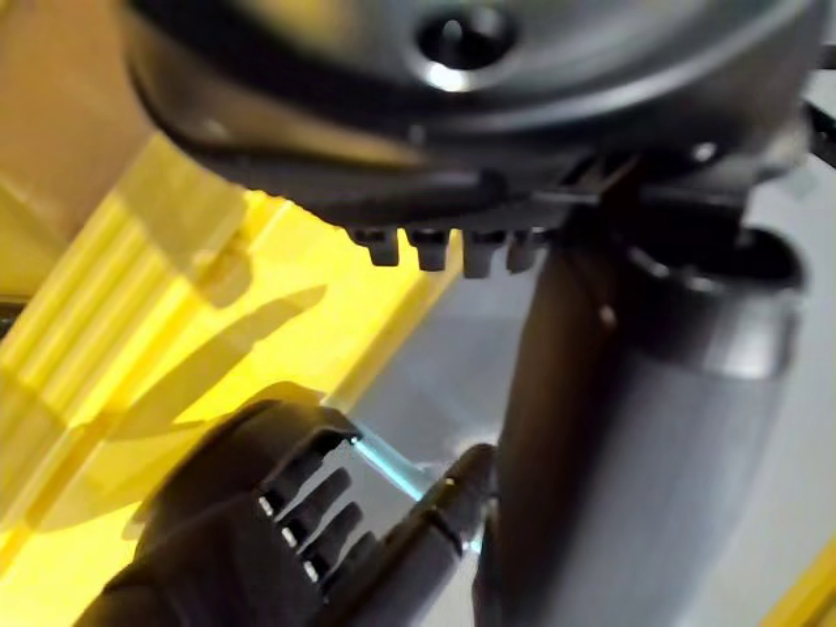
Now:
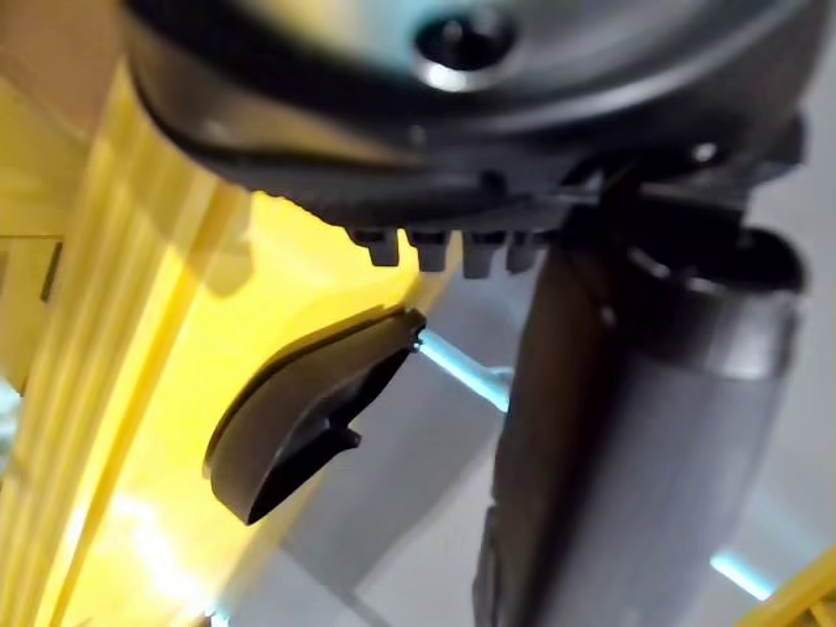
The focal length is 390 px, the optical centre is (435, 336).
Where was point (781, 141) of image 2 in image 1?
on the gripper
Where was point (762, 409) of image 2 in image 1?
on the gripper
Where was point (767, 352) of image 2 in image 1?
on the gripper
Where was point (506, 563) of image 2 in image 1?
on the gripper
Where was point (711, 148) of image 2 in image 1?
on the gripper
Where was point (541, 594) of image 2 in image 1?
on the gripper
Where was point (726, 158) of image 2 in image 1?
on the gripper
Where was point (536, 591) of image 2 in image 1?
on the gripper
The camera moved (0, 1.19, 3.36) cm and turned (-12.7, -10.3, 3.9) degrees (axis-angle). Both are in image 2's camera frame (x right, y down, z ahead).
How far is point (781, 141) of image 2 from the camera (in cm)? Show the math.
Same point in image 1: it moves with the camera, so can't triangulate
Estimated depth: about 5.1 cm
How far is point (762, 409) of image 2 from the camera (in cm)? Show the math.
Same point in image 1: it moves with the camera, so can't triangulate
Estimated depth: about 4.3 cm
